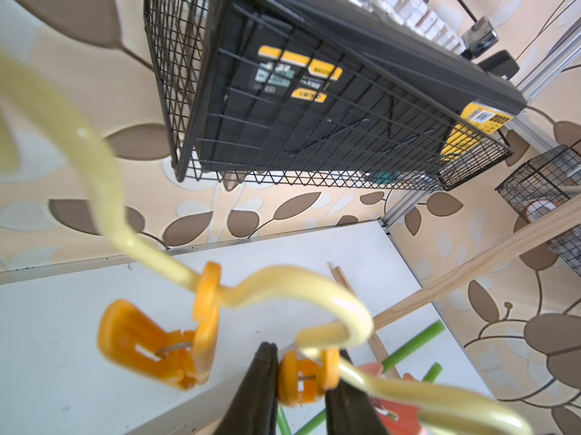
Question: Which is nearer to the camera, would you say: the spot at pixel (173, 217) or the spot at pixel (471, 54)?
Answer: spot at pixel (471, 54)

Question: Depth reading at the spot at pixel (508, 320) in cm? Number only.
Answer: 59.7

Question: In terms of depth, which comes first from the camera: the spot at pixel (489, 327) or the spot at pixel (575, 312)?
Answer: spot at pixel (575, 312)

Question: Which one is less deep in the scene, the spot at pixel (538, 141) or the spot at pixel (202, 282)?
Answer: spot at pixel (202, 282)

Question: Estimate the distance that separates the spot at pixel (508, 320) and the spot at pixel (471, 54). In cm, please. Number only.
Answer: 68.8

